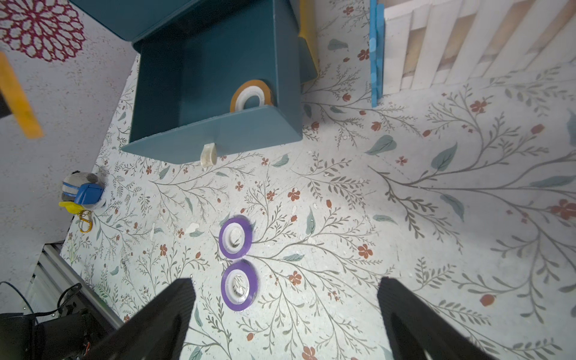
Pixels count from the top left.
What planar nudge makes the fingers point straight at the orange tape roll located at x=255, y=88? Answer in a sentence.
For the TCP to aim directly at the orange tape roll located at x=255, y=88, the required in-plane correction is 37 millimeters left and 69 millimeters up.
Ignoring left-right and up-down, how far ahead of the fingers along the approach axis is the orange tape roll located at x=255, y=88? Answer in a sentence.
The along-axis distance from the fingertips to the orange tape roll located at x=255, y=88 works out to 185 millimeters.
